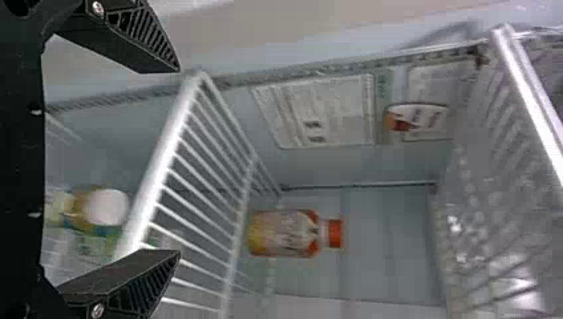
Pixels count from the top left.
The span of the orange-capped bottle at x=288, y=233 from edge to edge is 58 mm.
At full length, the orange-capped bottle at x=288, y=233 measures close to 122 mm.
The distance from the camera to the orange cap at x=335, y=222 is 378 mm.
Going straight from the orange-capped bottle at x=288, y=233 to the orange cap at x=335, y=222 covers 62 mm.
